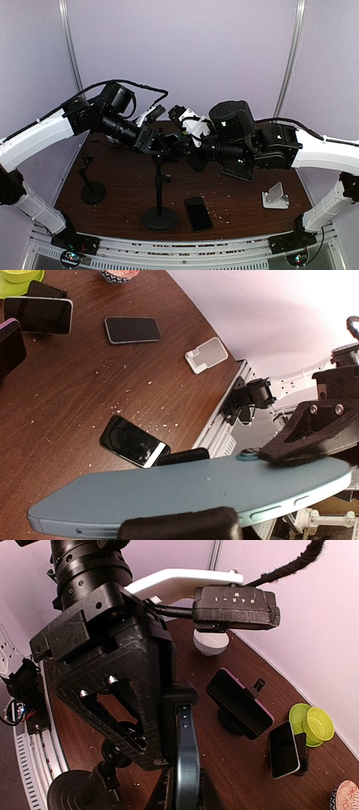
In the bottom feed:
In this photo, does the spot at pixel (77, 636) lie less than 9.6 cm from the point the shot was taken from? Yes
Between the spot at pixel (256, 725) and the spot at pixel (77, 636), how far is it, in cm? 33.1 cm
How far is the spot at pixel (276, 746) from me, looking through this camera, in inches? 16.0 in
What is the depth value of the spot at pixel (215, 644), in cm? 62.4 cm
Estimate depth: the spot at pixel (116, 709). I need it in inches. 17.9 in
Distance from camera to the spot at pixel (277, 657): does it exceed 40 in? No
